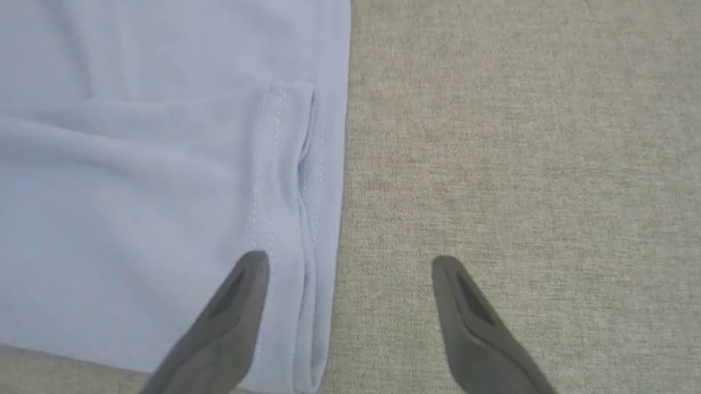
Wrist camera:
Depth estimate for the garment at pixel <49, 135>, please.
0.159 m
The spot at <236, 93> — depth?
0.178 m
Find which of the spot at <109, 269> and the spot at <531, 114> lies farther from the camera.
the spot at <531, 114>
